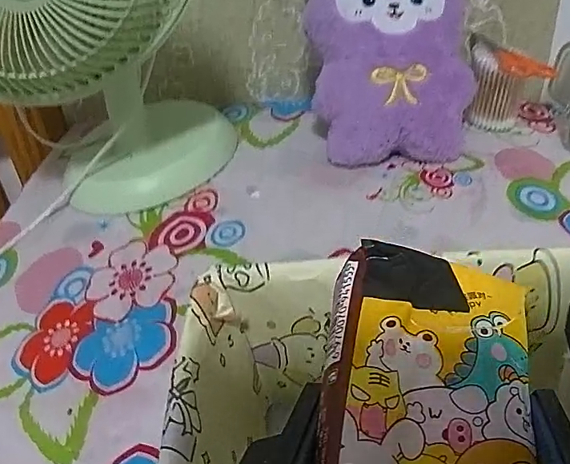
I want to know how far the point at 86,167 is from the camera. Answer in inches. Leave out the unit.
16.7
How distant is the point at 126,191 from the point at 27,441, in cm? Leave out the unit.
21.4
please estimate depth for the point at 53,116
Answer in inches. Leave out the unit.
20.7
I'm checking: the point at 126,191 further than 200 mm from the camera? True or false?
True
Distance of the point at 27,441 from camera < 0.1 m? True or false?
False
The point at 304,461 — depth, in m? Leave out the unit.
0.085
